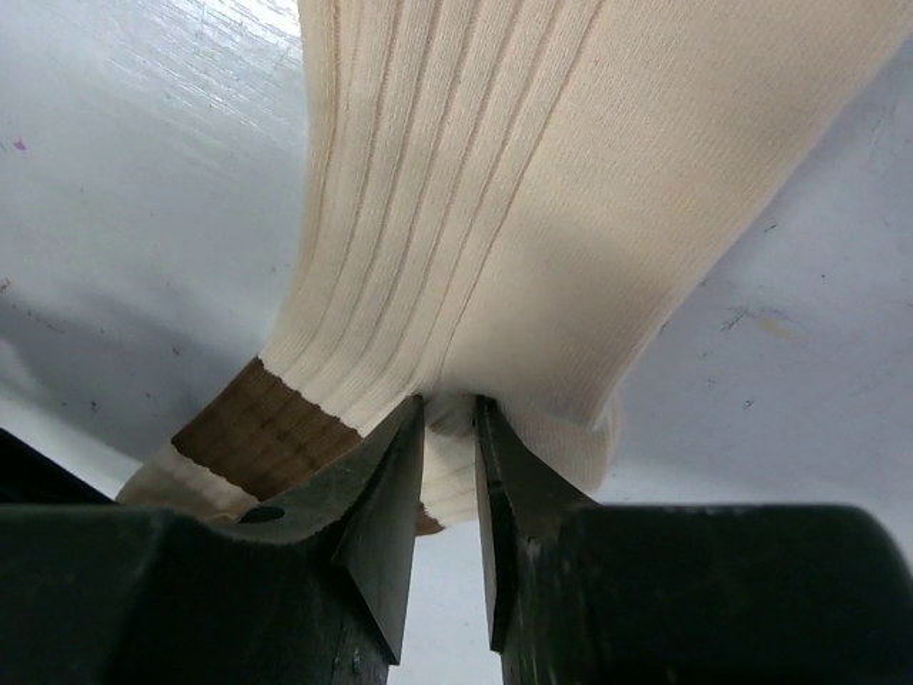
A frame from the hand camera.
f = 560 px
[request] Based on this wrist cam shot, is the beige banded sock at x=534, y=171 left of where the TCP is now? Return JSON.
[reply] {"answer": false}
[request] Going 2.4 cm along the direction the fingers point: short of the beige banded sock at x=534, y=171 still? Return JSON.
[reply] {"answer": false}
